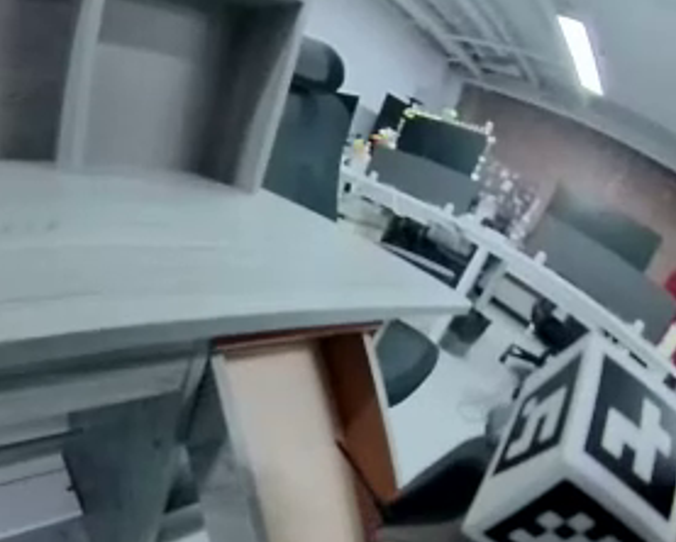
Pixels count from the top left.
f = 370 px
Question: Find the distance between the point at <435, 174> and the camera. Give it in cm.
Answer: 251.4

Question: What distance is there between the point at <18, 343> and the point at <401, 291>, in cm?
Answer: 28.2

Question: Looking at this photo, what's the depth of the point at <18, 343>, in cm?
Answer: 9.0

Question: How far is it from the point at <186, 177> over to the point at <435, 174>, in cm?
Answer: 220.1

